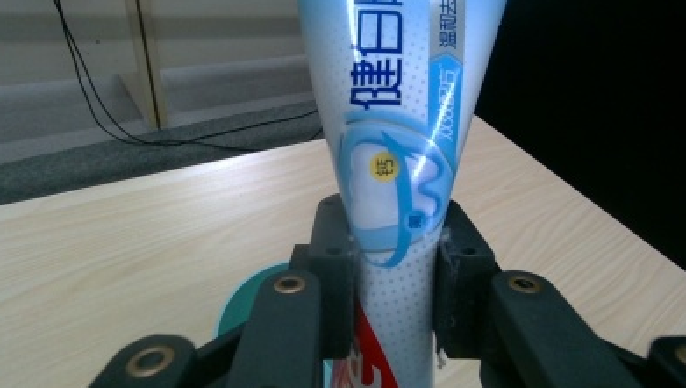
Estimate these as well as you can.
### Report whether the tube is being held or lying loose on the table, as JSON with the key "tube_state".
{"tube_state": "held"}

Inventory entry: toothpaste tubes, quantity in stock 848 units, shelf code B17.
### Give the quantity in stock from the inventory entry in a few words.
848 units

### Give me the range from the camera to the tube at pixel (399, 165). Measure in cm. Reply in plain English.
From the viewpoint of this photo, the tube at pixel (399, 165) is 8.0 cm away.

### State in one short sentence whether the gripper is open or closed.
The gripper is closed around the tube.

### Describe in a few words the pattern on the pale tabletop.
Light wood grain

